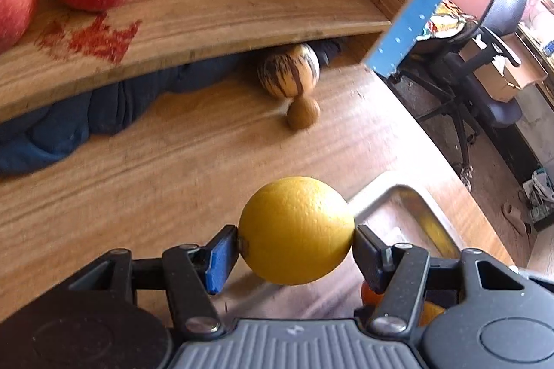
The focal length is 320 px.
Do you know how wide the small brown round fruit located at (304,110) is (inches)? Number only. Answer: 1.1
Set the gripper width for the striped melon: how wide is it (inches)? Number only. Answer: 2.0
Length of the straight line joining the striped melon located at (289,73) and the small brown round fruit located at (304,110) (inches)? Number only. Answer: 1.3
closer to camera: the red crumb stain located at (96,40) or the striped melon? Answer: red crumb stain
